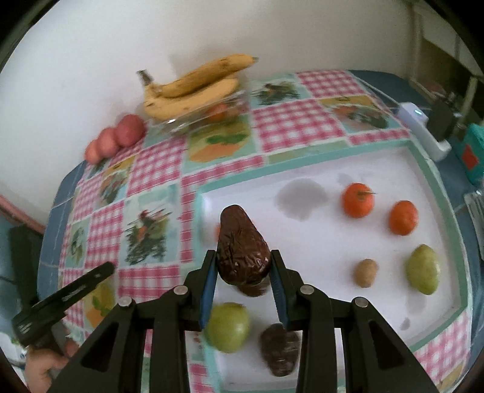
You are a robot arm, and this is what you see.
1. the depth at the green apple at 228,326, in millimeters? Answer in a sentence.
In camera coordinates, the green apple at 228,326 has a depth of 130 millimeters.
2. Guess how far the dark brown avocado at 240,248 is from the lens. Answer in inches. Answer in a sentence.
The estimated depth of the dark brown avocado at 240,248 from the camera is 4.1 inches.
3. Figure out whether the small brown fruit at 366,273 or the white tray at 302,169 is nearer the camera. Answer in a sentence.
Comparing the white tray at 302,169 with the small brown fruit at 366,273, the nearer to the camera is the small brown fruit.
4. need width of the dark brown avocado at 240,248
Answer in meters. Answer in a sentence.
From the image, the width of the dark brown avocado at 240,248 is estimated at 0.030 meters.
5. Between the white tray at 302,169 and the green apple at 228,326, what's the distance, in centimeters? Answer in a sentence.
Measured in 3D, the distance from the white tray at 302,169 to the green apple at 228,326 is 17.8 centimeters.
